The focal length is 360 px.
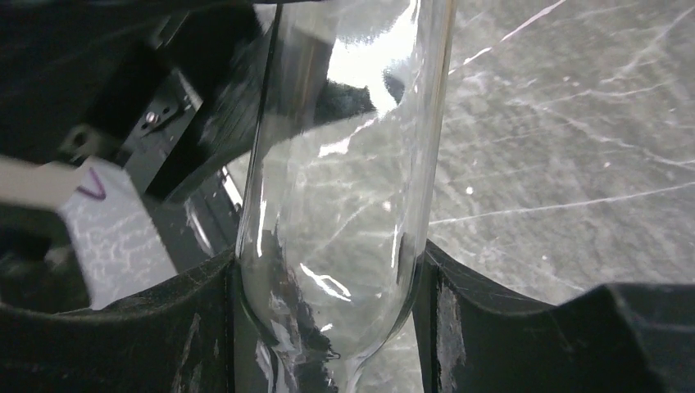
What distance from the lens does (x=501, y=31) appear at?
1.196ft

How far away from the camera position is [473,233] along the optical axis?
14.37 inches

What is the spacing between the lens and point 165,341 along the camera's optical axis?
0.202 ft

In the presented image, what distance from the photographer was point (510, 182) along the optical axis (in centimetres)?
35.9

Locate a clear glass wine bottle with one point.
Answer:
(352, 164)

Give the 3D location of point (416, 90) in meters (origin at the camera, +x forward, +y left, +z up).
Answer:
(0.126, -0.022, 0.037)

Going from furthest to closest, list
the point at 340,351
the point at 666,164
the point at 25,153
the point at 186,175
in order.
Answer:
the point at 666,164 > the point at 186,175 > the point at 340,351 > the point at 25,153

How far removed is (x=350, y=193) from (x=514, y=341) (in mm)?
81

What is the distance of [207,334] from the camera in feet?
0.260

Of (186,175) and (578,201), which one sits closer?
(186,175)

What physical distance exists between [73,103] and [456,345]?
0.391 feet

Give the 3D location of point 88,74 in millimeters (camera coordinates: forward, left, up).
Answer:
(101, 76, 34)

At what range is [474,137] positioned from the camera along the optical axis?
0.367 meters

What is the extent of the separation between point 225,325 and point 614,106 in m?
0.399

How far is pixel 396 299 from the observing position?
0.408 feet

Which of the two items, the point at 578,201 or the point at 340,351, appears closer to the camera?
the point at 340,351

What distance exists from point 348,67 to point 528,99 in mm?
297

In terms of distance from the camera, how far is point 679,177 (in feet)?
1.080
